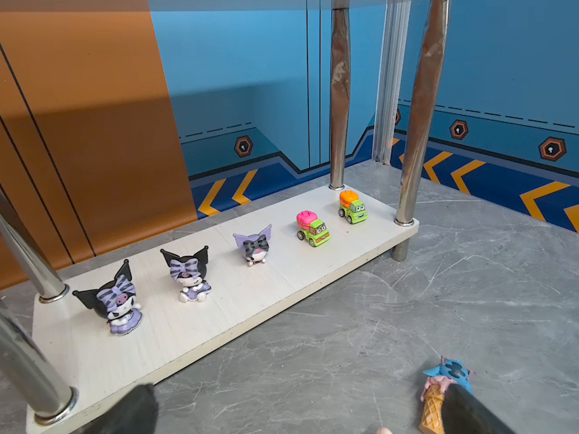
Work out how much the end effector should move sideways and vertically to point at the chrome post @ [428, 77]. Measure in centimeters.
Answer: 16.3 centimeters to the right; 8.2 centimeters up
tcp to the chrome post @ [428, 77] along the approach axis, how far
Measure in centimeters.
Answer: Roughly 33.8 centimeters
